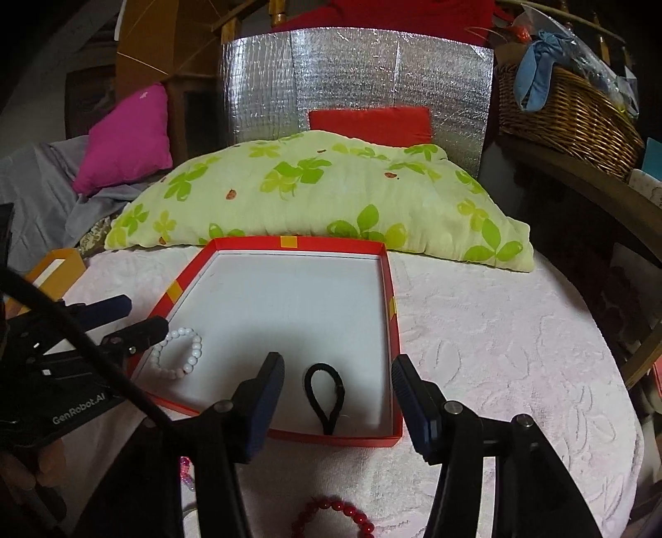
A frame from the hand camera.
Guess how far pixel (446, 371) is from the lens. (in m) about 0.230 m
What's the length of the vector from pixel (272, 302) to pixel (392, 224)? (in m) about 0.202 m
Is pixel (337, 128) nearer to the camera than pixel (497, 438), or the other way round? pixel (497, 438)
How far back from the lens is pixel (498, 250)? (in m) about 0.349 m
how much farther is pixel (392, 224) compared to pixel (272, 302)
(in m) about 0.064 m
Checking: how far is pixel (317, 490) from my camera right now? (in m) about 0.145 m
